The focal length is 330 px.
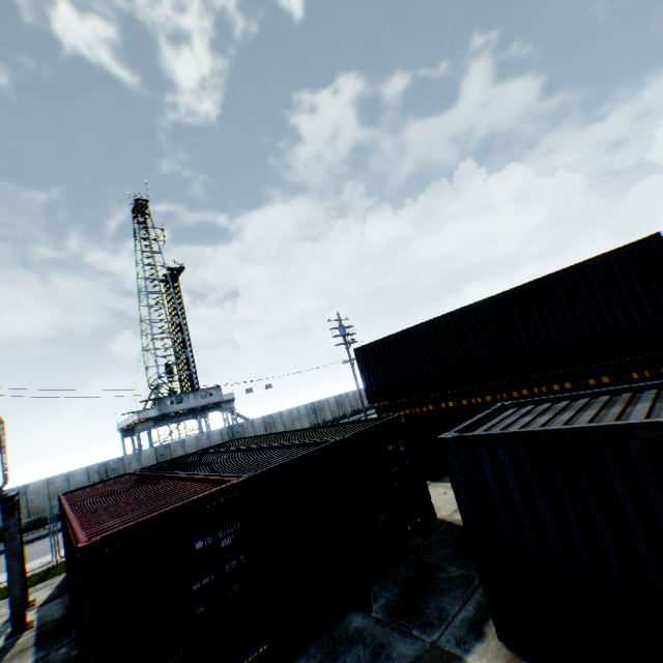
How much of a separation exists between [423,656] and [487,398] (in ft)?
26.2

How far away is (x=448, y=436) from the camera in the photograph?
17.6ft

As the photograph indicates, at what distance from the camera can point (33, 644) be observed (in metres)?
8.39

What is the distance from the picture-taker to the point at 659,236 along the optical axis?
29.0 ft

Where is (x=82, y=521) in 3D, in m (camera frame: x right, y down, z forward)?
(-5.33, 4.06, 7.09)

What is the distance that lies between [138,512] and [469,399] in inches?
408

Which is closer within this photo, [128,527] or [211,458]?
[128,527]

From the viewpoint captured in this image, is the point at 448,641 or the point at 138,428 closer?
the point at 448,641

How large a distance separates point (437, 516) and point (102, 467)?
2874 cm

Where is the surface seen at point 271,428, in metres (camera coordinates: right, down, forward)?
(-6.75, 10.98, 37.56)

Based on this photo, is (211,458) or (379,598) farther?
(211,458)

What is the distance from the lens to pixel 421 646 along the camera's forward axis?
17.1ft

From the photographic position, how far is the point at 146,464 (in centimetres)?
2916

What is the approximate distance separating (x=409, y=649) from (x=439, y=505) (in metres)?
5.39

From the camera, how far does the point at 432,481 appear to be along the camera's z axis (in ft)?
40.8

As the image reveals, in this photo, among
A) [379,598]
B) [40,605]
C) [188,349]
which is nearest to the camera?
[379,598]

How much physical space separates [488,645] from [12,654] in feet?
36.9

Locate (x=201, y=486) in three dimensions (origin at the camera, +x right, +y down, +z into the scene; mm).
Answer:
(-2915, 3473, 7434)

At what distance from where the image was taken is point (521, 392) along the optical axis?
1061cm

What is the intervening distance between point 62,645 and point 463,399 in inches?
514

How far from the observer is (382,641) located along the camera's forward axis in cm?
553

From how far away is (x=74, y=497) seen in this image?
39.2ft

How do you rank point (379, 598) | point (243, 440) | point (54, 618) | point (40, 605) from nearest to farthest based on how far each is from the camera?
point (379, 598) < point (54, 618) < point (40, 605) < point (243, 440)
